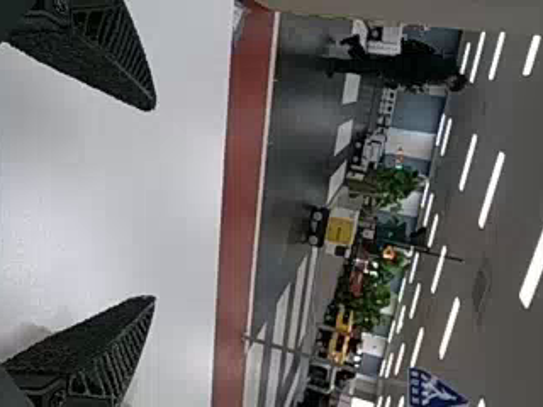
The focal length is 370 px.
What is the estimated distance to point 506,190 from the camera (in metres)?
5.00

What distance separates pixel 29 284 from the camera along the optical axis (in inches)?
10.30

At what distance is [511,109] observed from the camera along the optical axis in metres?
5.45

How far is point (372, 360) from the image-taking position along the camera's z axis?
12.88 m

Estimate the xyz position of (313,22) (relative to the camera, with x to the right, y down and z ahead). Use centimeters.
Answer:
(42.5, -182.8, 366.7)

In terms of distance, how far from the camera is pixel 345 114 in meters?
6.79

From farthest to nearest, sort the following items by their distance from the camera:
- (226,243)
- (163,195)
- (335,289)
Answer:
(335,289) → (226,243) → (163,195)

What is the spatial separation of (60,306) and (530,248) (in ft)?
15.35

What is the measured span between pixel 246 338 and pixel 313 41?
305.5 centimetres

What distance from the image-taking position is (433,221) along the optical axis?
34.150ft

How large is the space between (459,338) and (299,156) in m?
4.22

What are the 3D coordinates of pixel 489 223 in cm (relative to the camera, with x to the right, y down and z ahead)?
(341.4, 30.6, 546.3)

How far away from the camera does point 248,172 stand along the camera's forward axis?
9.516 ft

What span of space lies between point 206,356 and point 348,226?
4.94 m

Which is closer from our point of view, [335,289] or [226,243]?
[226,243]

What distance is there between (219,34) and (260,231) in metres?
3.06

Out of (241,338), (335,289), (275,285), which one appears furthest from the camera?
(335,289)

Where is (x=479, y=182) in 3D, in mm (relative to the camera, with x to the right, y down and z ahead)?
(3882, -397, 6533)

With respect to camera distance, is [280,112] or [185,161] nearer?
[185,161]

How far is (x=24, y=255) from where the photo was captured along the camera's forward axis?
9.94 inches

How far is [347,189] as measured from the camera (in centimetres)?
848.9

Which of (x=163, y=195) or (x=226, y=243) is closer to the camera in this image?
(x=163, y=195)

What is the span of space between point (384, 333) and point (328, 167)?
9158mm
